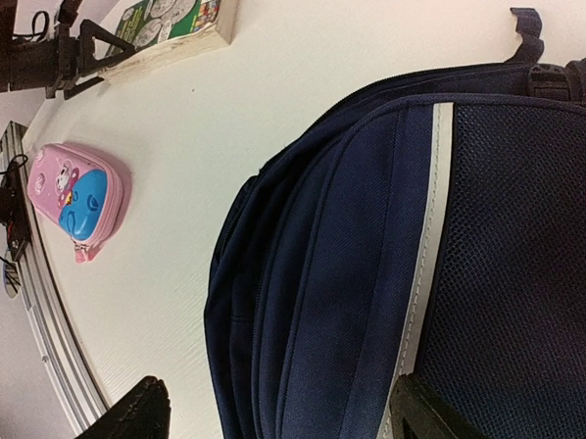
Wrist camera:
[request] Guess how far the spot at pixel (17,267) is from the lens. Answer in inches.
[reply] The spot at pixel (17,267) is at a depth of 16.9 in.
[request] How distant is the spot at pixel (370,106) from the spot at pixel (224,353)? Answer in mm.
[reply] The straight-line distance between the spot at pixel (224,353) and the spot at pixel (370,106) is 168 mm.
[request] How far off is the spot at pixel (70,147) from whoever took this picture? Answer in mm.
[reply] The range from the camera to the spot at pixel (70,147) is 380 mm.
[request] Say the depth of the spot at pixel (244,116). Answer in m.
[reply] The distance between the lens and the spot at pixel (244,116) is 0.309 m.
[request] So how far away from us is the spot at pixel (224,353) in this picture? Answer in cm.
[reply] From the lens, the spot at pixel (224,353) is about 18.2 cm away.
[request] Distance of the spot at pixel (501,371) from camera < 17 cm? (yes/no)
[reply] yes
